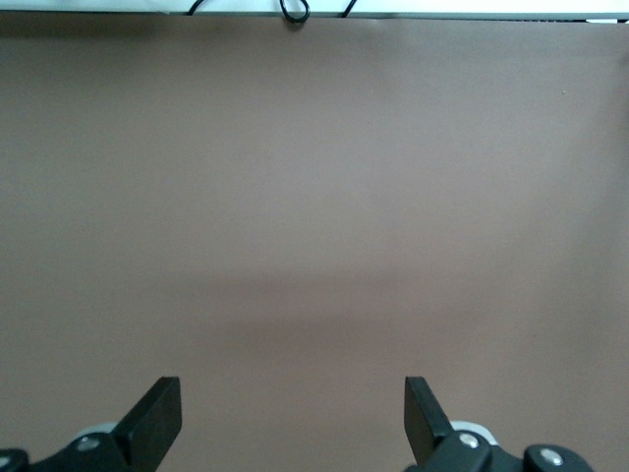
**Question:** Determine the distance from the surface at <569, 379> to the surface at <462, 137>. (in millimeters) Answer in JSON.
**Answer:** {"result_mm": 420}

**Question:** Report the depth value at the surface at <462, 137>. (in millimeters) Answer in JSON.
**Answer:** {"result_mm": 578}

**Question:** Kindly provide the distance between the surface at <238, 329> and the surface at <575, 366>. (in millimeters) Answer in JSON.
**Answer:** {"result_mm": 536}

**Question:** How far back from the lens is the surface at <569, 379>, in millimeters? Answer in JSON.
**Answer:** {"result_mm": 601}

**Question:** For the log: distance between the surface at <518, 386> and the surface at <296, 176>, in millimeters? Answer in JSON.
**Answer:** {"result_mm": 481}

**Question:** what is distance of the surface at <575, 366> to the camera
(in millimeters) Answer in JSON.
**Answer:** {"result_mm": 600}

**Question:** How far does the camera sit from the surface at <238, 329>, in millimeters? Answer in JSON.
**Answer:** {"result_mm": 586}

